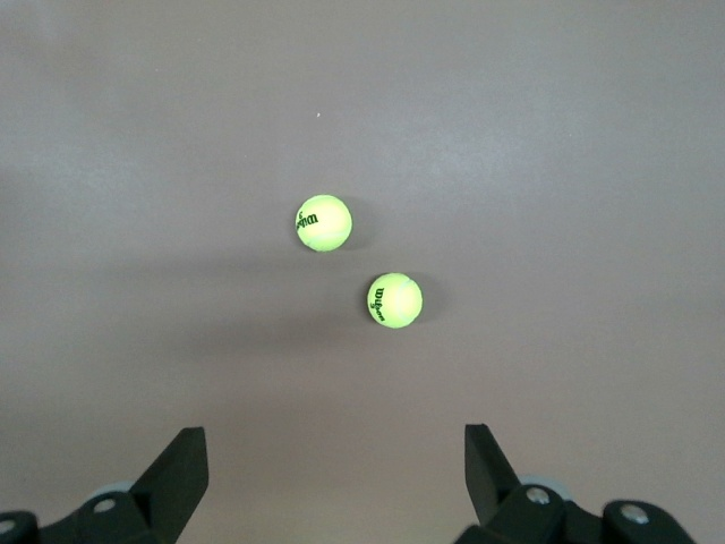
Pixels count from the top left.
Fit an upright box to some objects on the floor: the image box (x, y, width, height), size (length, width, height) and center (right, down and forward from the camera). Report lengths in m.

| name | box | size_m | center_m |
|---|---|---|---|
| yellow tennis ball | [367, 273, 56, 56] | [0.064, 0.062, 0.061] | [0.040, 0.033, 0.552] |

